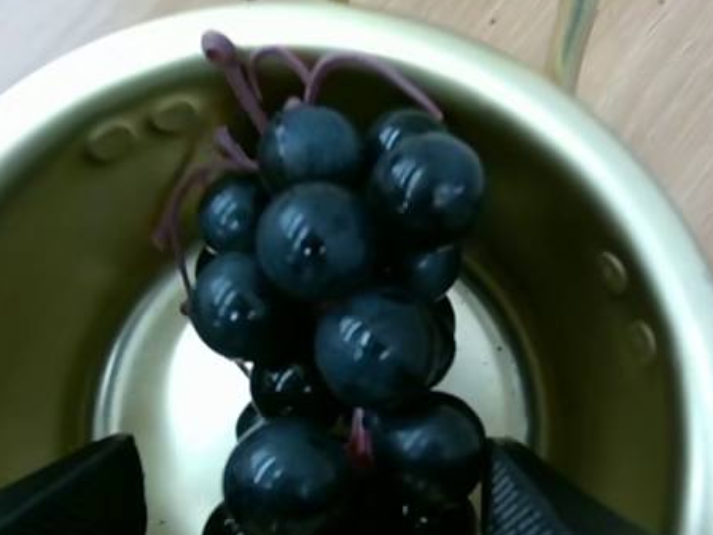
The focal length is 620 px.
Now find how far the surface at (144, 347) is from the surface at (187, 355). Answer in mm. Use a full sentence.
The 3D distance between the surface at (187, 355) and the surface at (144, 347) comes to 12 mm.
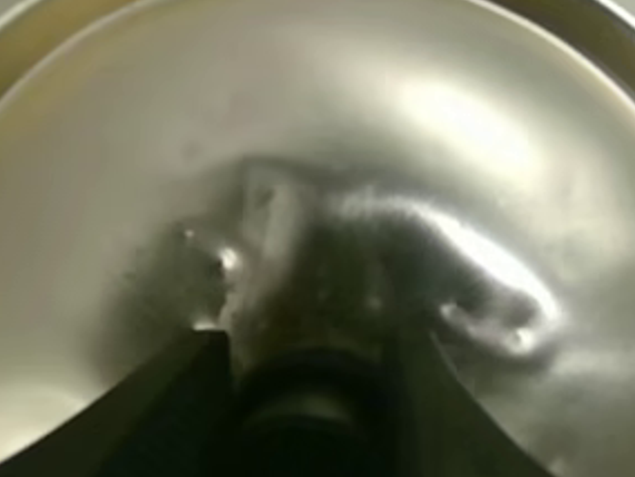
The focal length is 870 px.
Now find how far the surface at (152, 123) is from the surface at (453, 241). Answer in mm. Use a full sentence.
The 3D distance between the surface at (453, 241) and the surface at (152, 123) comes to 48 mm.
